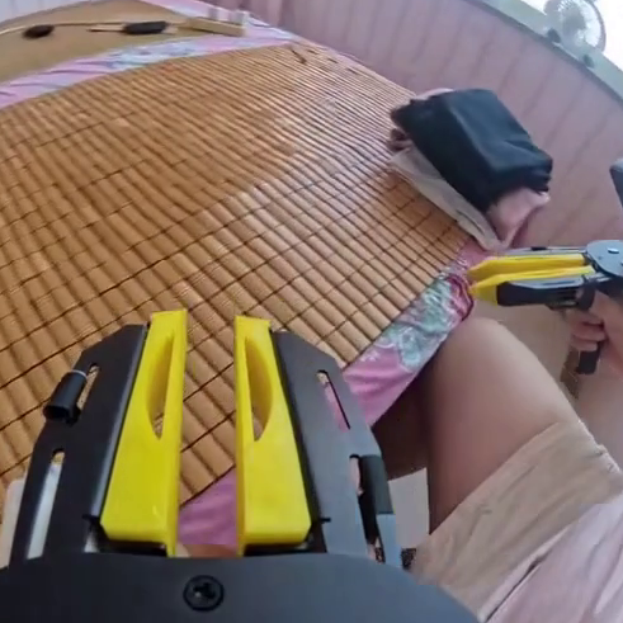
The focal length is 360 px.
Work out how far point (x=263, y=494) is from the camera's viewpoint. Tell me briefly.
The camera is separated from point (x=263, y=494) by 0.067 meters.
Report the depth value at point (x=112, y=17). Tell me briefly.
From the viewpoint of this photo, point (x=112, y=17) is 0.956 meters away.
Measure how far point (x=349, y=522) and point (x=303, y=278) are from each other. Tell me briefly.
The distance from point (x=349, y=522) to point (x=303, y=278) is 0.393 meters.
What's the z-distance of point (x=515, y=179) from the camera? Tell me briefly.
Point (x=515, y=179) has a depth from the camera of 0.566 meters.
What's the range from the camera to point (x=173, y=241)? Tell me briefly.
Seen from the camera, point (x=173, y=241) lies at a depth of 0.423 meters.
